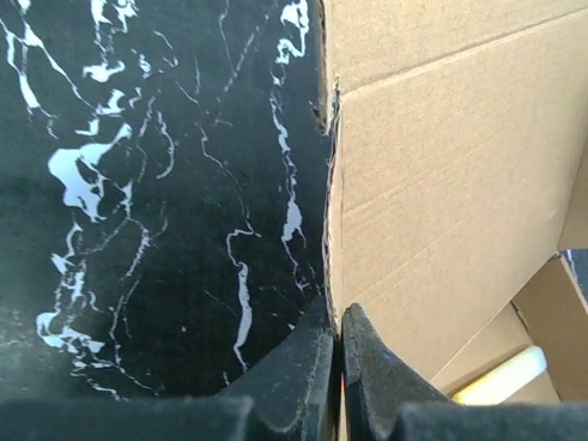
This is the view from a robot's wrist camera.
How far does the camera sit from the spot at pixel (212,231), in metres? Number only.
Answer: 0.304
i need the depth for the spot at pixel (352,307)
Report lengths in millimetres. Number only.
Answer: 134
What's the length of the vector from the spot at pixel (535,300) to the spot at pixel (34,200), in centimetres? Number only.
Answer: 34.3
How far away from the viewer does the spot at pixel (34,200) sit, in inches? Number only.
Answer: 10.3
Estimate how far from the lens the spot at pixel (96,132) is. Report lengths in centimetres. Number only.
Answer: 28.7
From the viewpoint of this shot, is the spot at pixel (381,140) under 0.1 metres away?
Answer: Nope
